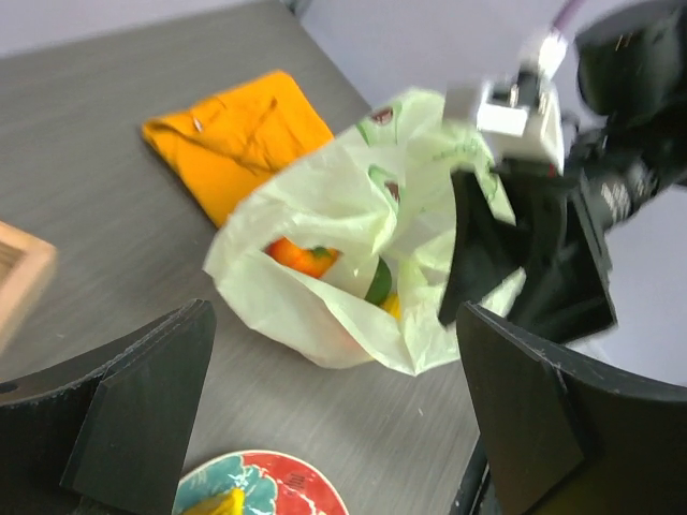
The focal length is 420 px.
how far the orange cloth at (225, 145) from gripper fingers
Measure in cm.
39.5 centimetres

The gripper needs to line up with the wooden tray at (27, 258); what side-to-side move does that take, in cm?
left: 24.1 centimetres

